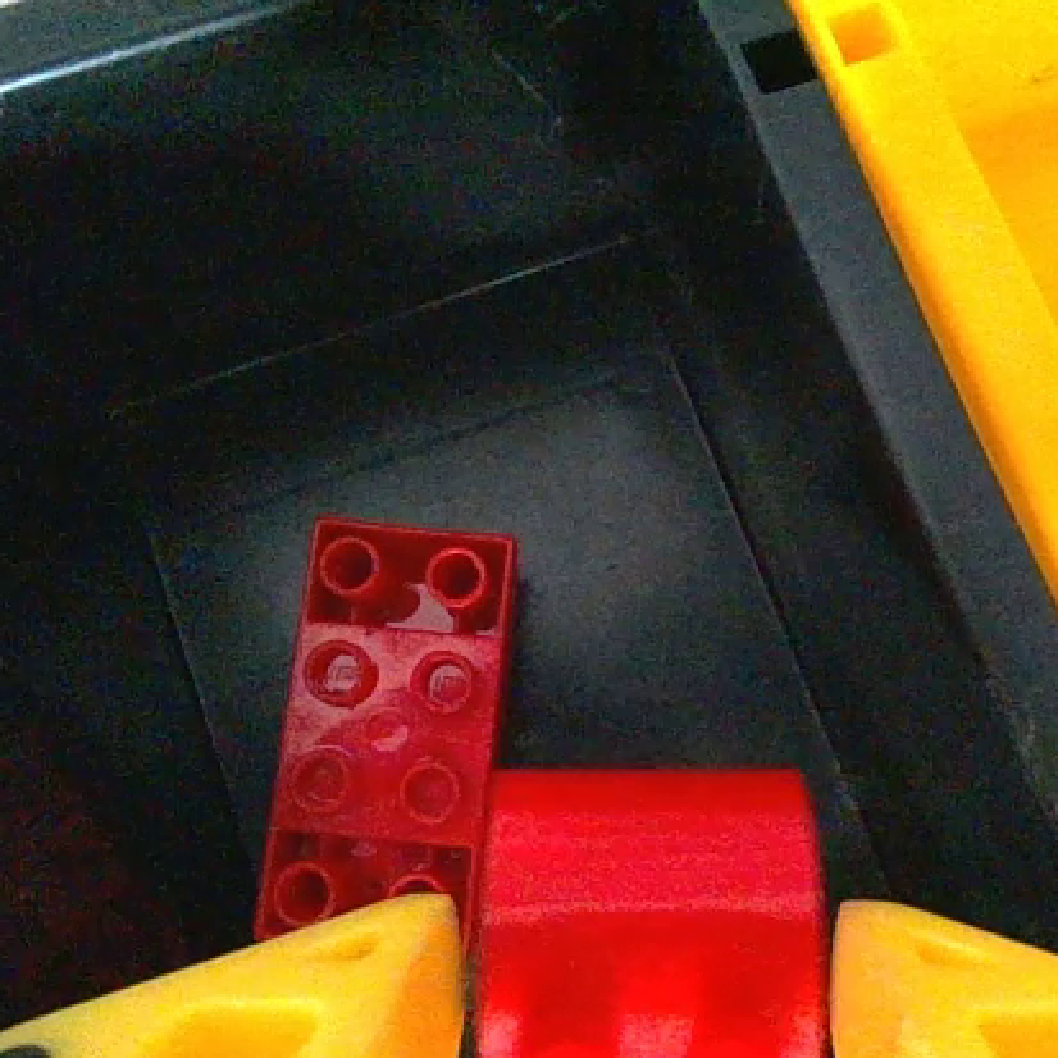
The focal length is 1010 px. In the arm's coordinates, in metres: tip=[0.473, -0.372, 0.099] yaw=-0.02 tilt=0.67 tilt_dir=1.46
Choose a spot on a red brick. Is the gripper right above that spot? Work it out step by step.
Red brick: at (651, 856)
Where the gripper would land: (647, 950)
Error right in the picture ≈ -0.001 m
Error up in the picture ≈ 0.009 m
Picture right, in the arm's axes = (cos(yaw), sin(yaw)) = (cos(-0.02), sin(-0.02)) = (1.000, -0.020)
Picture up, in the arm's axes = (-sin(yaw), cos(yaw)) = (0.020, 1.000)
Move = error right × picture right + error up × picture up = -0.001 × (1.000, -0.020) + 0.009 × (0.020, 1.000) = (-0.001, 0.009) m
Target = tip + move = (0.473, -0.372) + (-0.001, 0.009) = (0.472, -0.363) m
Distance to move = √((-0.001)² + 0.009²) = 0.009 m
Lined up (within 0.02 m)? 0.009 < 0.02, so yes
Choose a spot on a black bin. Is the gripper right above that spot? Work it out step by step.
Black bin: at (938, 651)
Where the gripper would land: (647, 950)
Error right in the picture ≈ 0.032 m
Error up in the picture ≈ 0.030 m
Picture right, in the arm's axes = (cos(yaw), sin(yaw)) = (cos(-0.02), sin(-0.02)) = (1.000, -0.020)
Picture up, in the arm's axes = (-sin(yaw), cos(yaw)) = (0.020, 1.000)
Move = error right × picture right + error up × picture up = 0.032 × (1.000, -0.020) + 0.030 × (0.020, 1.000) = (0.033, 0.029) m
Target = tip + move = (0.473, -0.372) + (0.033, 0.029) = (0.506, -0.343) m
Distance to move = √(0.033² + 0.029²) = 0.044 m
Lined up (within 0.02 m)? 0.044 ≥ 0.02, so no
